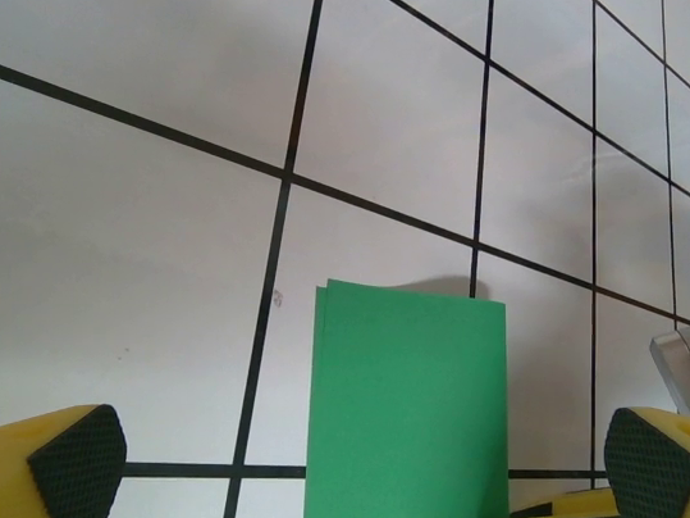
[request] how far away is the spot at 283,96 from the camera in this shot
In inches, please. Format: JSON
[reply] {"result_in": 7.4}
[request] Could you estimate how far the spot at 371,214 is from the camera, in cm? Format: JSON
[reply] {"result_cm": 20.3}
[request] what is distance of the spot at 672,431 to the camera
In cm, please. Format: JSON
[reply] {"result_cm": 7.7}
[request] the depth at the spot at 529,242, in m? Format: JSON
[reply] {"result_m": 0.258}
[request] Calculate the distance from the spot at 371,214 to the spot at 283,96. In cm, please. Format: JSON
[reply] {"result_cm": 5.7}
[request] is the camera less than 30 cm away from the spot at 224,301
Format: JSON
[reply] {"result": true}
